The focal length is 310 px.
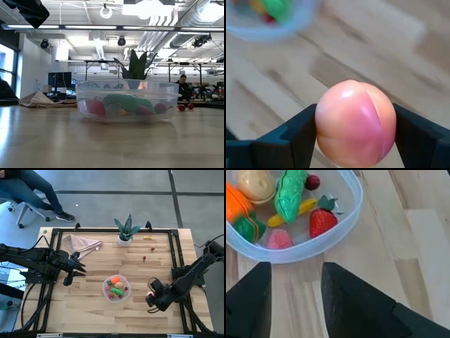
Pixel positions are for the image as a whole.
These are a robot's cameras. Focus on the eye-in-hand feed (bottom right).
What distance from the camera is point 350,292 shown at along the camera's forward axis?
8.4 cm

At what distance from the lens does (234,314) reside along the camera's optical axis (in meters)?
0.07

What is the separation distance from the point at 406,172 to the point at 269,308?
42.7cm

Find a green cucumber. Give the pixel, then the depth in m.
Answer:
(291, 190), 0.342 m

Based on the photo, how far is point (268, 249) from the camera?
31.8cm

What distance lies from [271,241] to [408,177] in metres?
0.24

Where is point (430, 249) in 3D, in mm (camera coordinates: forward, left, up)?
(421, -112, 7)

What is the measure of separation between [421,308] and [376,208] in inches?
5.38

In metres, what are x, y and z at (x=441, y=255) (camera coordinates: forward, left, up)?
(0.422, -0.125, 0.000)

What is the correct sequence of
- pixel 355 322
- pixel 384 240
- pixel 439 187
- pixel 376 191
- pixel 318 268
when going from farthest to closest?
pixel 439 187, pixel 376 191, pixel 384 240, pixel 318 268, pixel 355 322

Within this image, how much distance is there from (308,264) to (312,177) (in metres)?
0.11

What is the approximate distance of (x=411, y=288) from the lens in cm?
38.6

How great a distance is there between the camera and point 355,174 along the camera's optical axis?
45.0cm

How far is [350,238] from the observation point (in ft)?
1.29

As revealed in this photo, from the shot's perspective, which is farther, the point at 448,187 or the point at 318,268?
the point at 448,187

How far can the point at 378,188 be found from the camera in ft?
1.46

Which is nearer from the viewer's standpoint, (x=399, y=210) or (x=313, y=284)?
(x=313, y=284)

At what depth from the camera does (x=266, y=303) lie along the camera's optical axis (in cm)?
8.3
